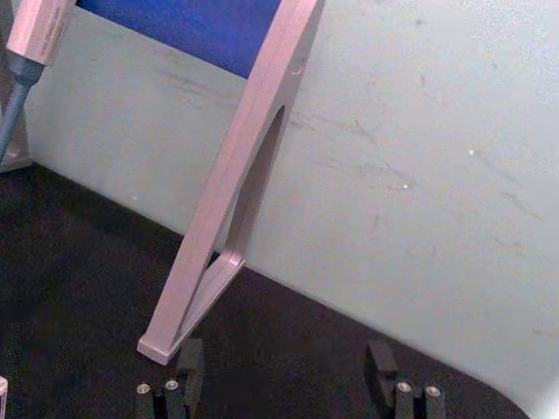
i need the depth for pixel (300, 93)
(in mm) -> Its depth is about 386 mm.
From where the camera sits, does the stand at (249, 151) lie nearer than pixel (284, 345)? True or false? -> True.
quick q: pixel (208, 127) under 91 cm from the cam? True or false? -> True.
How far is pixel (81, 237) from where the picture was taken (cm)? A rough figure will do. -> 39 cm, roughly.
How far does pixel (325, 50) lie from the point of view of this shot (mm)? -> Looks like 368 mm.
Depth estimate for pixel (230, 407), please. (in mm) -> Roughly 285 mm.
